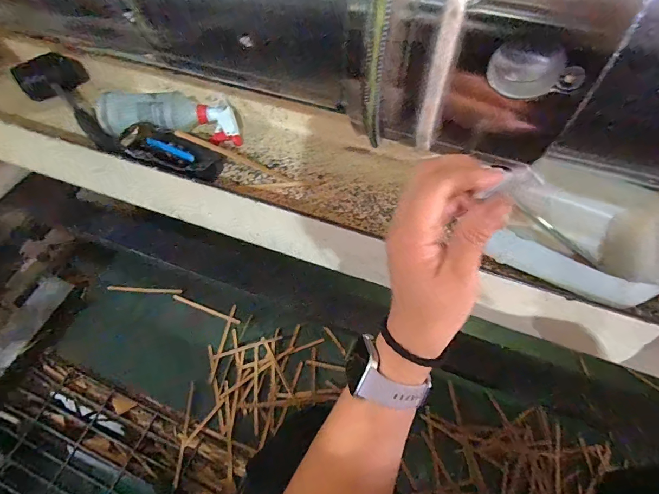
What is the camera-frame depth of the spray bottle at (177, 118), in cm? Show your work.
Edge pixels: (95, 110), (238, 121)
True span parallel to the image plane: about 23.5 cm
Span in the image = sqrt((238 - 95)^2 + (121 - 110)^2) = 143 px
Focal length: about 370 px
Distance from the camera = focal length * true span / span in the image = 370 * 23.5 / 143 = 60.8 cm
